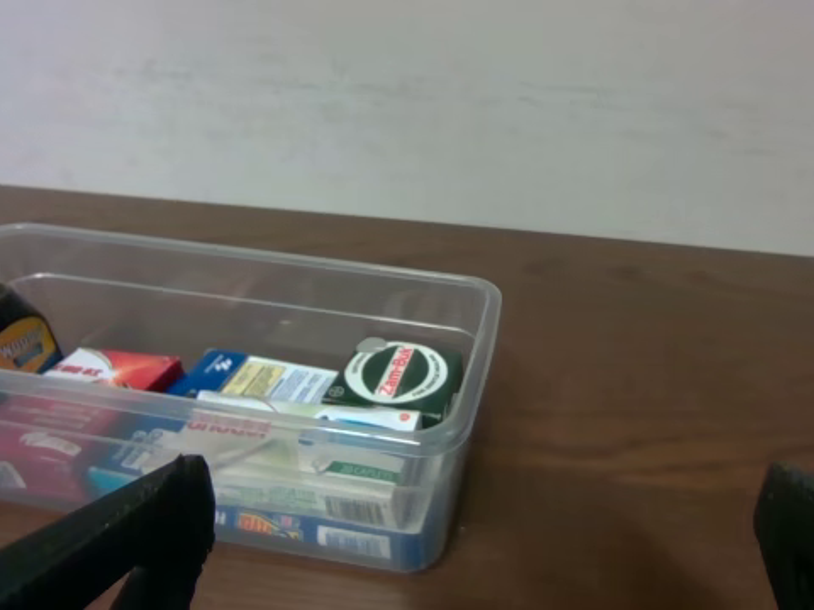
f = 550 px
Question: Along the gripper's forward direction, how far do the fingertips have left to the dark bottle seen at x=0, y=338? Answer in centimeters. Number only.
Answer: 18.3

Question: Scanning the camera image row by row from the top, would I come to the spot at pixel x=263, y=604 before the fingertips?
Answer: no

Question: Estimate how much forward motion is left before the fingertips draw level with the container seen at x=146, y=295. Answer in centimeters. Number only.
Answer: 25.0

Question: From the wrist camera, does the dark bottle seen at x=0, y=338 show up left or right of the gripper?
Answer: left

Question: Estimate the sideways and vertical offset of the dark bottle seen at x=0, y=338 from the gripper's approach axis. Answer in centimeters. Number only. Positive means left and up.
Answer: 25.9, -6.7

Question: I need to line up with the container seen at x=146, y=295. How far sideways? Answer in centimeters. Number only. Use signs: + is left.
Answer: 22.0

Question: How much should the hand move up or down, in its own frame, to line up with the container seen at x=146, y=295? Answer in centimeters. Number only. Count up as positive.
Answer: -7.2

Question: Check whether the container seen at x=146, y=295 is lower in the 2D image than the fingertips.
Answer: no

